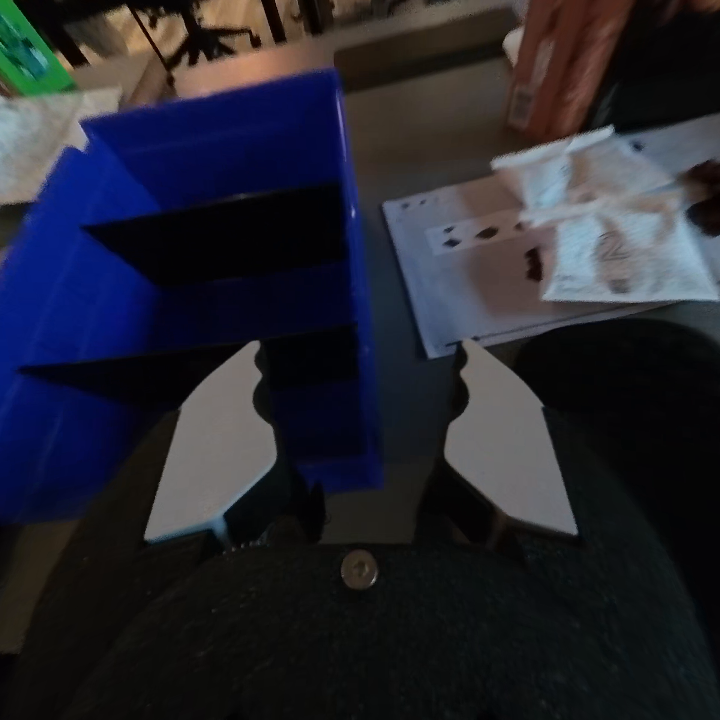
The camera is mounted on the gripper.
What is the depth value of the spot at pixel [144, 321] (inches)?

Approx. 10.3 in.

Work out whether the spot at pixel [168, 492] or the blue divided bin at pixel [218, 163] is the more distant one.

The blue divided bin at pixel [218, 163].

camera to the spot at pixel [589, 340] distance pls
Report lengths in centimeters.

Approx. 19.8 cm.

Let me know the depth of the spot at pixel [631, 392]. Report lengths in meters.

Approx. 0.181 m.

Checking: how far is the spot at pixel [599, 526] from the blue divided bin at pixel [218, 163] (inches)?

Approx. 13.5 in.

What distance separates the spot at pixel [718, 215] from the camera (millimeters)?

Approx. 235 mm.

